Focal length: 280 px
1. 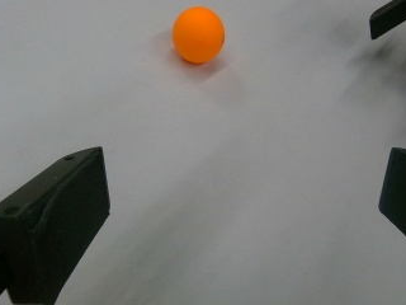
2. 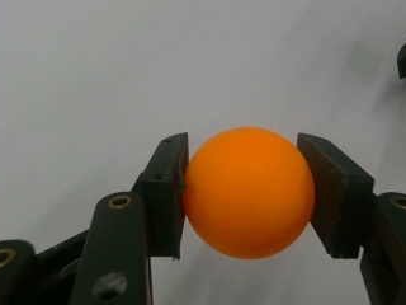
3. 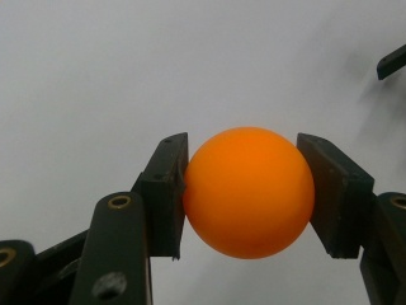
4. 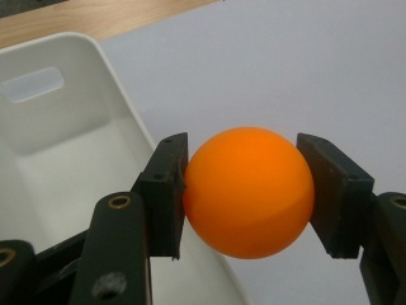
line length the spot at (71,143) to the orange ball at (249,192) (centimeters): 21.6
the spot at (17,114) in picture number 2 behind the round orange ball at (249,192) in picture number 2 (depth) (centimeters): 9.0
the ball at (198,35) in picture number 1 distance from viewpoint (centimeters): 19.7
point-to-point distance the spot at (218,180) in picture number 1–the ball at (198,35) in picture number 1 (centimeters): 10.5
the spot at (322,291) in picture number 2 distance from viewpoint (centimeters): 14.0
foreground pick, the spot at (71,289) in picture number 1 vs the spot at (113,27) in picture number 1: spot at (71,289) in picture number 1
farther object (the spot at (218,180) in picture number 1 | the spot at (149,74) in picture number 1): spot at (149,74) in picture number 1
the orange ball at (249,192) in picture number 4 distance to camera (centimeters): 8.0
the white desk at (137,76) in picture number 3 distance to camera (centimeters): 27.4
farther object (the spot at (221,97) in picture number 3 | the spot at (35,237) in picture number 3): spot at (221,97) in picture number 3
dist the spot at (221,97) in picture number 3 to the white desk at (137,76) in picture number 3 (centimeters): 8.5
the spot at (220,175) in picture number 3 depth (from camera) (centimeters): 8.4
